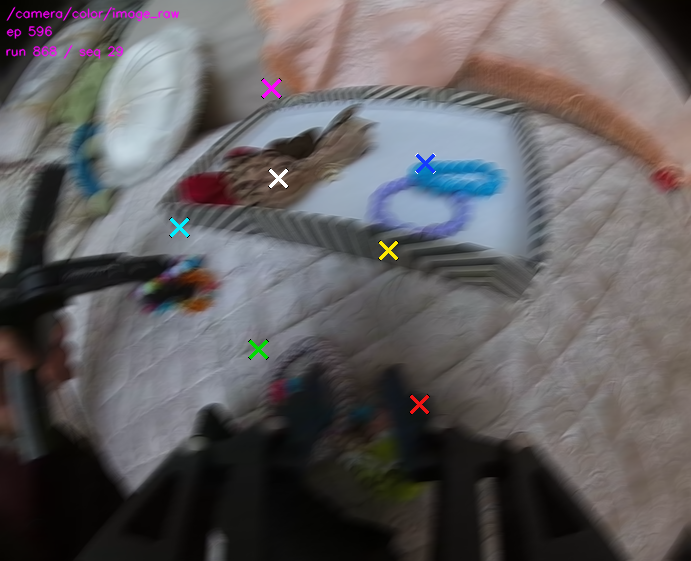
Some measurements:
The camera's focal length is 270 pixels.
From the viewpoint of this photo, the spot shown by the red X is 9.0 cm away.
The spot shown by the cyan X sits 24.8 cm from the camera.
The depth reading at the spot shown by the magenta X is 36.8 cm.
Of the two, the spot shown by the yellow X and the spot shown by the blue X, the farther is the spot shown by the blue X.
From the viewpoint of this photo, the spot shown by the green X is 15.2 cm away.
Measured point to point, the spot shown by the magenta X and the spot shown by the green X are 50.2 cm apart.
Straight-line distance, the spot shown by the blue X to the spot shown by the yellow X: 9.3 cm.
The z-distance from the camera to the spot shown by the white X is 18.8 cm.
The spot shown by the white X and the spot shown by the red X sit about 18.6 cm from each other.
